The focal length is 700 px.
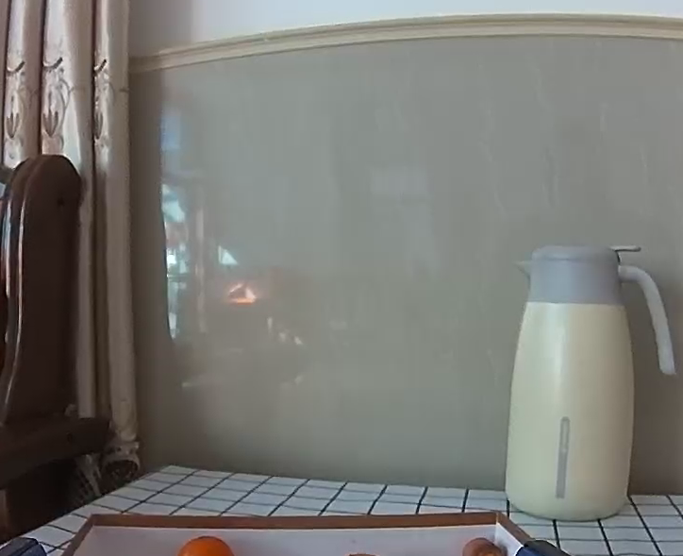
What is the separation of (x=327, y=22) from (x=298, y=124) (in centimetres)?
15.4

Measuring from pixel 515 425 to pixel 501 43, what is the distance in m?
0.466

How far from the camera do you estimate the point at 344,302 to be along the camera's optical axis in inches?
34.56

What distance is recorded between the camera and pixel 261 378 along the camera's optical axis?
2.947ft

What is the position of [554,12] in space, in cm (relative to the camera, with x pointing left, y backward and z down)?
(-27.6, -84.4, -34.7)

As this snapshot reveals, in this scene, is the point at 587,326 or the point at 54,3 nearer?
the point at 587,326

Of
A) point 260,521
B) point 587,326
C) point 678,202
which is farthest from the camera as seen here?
point 678,202

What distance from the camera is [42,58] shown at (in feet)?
3.027

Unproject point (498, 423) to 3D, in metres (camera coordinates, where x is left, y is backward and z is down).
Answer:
(-0.190, -0.825, 0.171)

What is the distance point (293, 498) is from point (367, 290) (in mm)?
270

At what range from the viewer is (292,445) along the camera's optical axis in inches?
34.74

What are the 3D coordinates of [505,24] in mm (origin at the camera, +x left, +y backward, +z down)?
(-209, -844, -325)

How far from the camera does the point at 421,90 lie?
0.866 m

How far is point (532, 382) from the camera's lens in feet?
2.281

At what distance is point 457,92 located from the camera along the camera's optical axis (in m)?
0.856

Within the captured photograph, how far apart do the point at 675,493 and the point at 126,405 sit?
71.4 cm

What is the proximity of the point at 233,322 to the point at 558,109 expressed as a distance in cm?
49.3

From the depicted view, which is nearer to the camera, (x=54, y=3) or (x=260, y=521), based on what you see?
(x=260, y=521)

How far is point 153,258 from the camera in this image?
3.089ft

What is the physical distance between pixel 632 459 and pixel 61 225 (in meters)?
0.768

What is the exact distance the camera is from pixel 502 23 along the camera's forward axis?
2.773 ft

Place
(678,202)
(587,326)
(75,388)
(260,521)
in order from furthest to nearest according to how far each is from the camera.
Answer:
1. (75,388)
2. (678,202)
3. (587,326)
4. (260,521)
